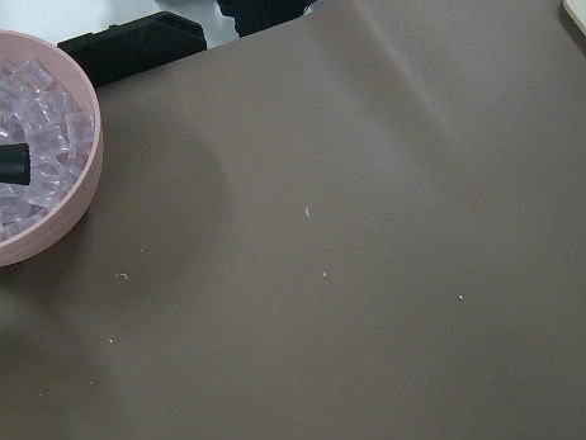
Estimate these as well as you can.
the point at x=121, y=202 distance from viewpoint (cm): 52
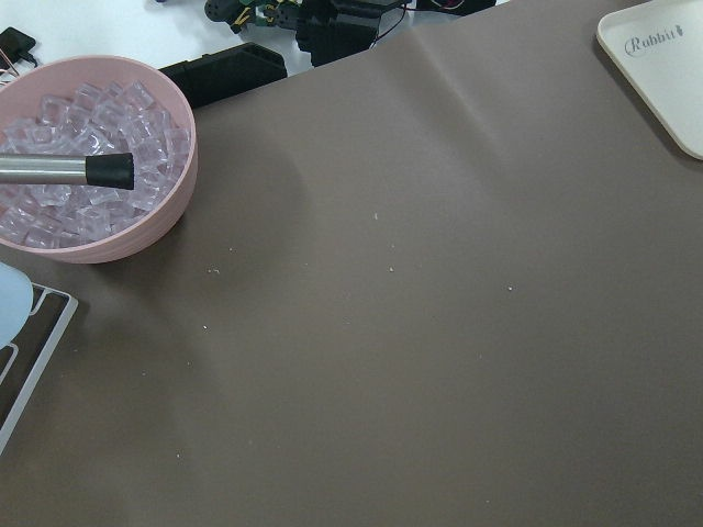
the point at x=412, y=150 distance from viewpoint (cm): 55
